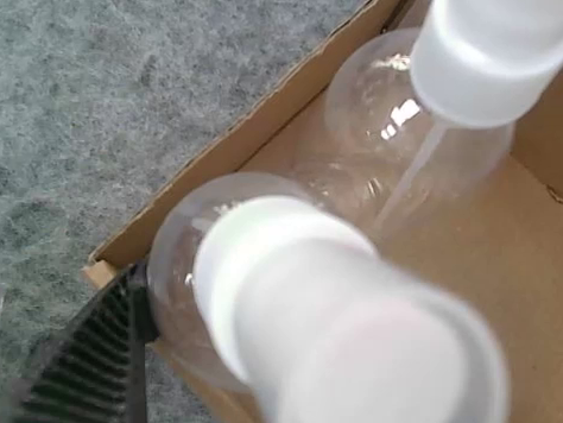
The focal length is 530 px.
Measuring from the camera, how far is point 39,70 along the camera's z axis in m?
0.202

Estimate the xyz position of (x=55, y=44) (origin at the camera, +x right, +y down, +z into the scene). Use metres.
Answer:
(-0.089, -0.065, 0.206)

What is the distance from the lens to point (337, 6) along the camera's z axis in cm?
24.0

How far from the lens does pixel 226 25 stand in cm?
22.6

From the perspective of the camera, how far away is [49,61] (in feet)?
0.669

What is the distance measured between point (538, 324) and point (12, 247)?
197 mm

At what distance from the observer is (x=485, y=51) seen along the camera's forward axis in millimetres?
93

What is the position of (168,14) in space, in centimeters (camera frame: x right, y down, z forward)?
(-4.8, -8.3, 22.1)

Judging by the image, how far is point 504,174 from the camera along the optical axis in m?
0.230

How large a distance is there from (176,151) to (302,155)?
0.160 feet

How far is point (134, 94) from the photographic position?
0.208m

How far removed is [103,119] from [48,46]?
0.037 meters

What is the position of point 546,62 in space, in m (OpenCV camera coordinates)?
(0.046, -0.026, 0.093)

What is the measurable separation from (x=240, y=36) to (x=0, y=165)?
10.8 centimetres

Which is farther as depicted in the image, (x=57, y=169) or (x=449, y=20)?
(x=57, y=169)

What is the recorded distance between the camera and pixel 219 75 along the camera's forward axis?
218mm

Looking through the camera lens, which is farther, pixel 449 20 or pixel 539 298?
pixel 539 298

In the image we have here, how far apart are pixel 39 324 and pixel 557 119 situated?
198mm

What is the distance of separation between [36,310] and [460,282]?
0.155 m

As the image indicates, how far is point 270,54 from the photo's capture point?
22.6cm

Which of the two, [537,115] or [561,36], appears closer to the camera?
[561,36]
